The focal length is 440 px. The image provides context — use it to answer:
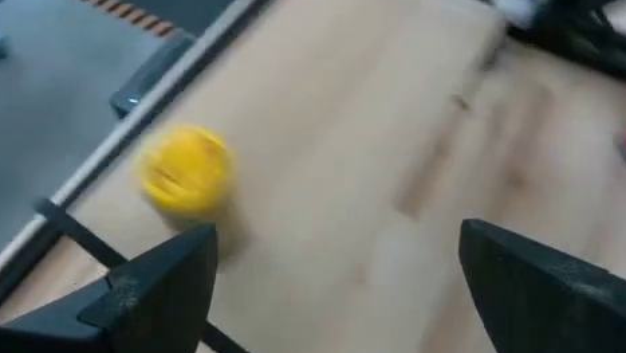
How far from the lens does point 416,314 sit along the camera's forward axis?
1.448 ft

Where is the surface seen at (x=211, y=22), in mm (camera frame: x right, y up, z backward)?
(-405, 612, -1687)

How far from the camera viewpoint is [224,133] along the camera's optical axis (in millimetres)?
527

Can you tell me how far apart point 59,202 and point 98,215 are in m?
0.043

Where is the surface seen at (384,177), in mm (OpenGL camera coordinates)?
(82, -1, -511)

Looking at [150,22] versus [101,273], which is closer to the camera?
[101,273]

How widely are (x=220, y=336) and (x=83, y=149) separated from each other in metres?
1.213

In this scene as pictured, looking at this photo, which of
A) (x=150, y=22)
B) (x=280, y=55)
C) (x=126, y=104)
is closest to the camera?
(x=280, y=55)

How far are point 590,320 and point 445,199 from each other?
448mm

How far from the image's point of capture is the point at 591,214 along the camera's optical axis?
0.505m

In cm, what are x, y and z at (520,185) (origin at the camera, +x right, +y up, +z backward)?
(24.2, -1.0, -51.6)

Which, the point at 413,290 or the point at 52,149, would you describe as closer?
the point at 413,290

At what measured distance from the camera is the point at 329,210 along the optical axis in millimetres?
489

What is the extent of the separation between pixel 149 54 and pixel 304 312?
4.735 ft

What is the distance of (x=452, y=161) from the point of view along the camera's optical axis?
52.7 centimetres

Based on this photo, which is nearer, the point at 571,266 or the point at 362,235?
the point at 571,266

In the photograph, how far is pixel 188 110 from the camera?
53.8 cm

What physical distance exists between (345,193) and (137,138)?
0.257 meters

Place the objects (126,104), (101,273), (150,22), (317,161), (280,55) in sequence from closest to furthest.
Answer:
(101,273)
(317,161)
(280,55)
(126,104)
(150,22)

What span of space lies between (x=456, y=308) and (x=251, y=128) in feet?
0.999

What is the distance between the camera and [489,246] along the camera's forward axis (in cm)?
9.2

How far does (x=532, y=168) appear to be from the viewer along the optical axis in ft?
1.732

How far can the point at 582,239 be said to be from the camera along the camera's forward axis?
19.26 inches
